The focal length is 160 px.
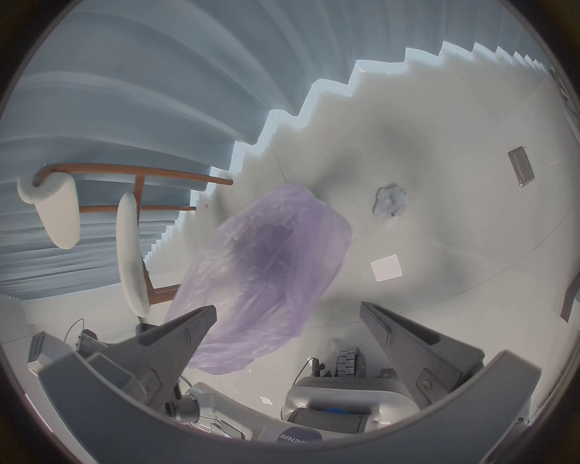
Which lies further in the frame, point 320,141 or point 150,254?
point 150,254

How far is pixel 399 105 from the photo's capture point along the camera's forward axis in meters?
0.353

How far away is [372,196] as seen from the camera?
42.4cm

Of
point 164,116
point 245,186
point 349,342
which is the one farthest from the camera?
point 245,186

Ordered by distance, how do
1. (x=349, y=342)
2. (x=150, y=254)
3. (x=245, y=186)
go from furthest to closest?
(x=150, y=254)
(x=245, y=186)
(x=349, y=342)

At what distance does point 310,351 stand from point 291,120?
92.3 cm

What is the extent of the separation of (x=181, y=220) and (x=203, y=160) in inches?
24.68

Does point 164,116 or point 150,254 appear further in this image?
point 150,254

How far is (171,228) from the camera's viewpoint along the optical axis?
3.480ft

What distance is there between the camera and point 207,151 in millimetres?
539

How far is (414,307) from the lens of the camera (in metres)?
0.368

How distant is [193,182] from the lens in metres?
0.679

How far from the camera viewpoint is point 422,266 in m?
0.360

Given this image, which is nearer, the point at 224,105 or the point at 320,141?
the point at 224,105

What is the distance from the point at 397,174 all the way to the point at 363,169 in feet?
0.337

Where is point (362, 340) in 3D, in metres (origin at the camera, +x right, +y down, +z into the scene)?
(0.252, 0.372, 0.444)

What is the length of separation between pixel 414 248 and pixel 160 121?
858mm

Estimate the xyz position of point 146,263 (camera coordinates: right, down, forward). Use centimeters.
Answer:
(-183.7, 39.5, 156.1)

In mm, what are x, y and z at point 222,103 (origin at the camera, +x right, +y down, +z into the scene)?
(-200, -387, 366)

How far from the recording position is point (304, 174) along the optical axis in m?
0.523

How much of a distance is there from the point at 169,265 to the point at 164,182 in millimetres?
879

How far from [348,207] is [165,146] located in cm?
63.0

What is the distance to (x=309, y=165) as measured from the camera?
51.5 centimetres
